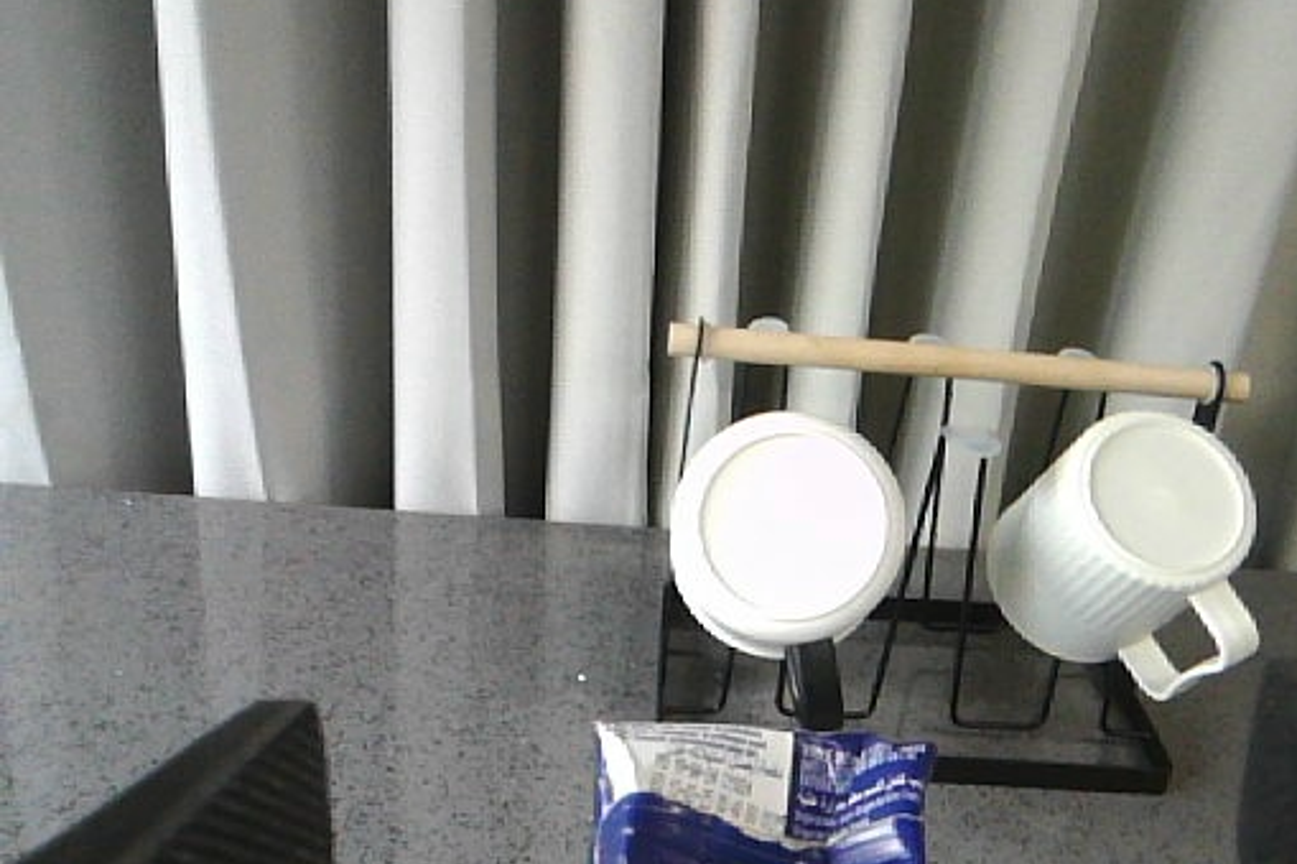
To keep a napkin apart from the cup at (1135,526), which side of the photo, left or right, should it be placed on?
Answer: left
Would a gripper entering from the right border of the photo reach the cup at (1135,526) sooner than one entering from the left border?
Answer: yes
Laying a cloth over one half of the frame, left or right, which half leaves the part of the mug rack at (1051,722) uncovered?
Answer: left
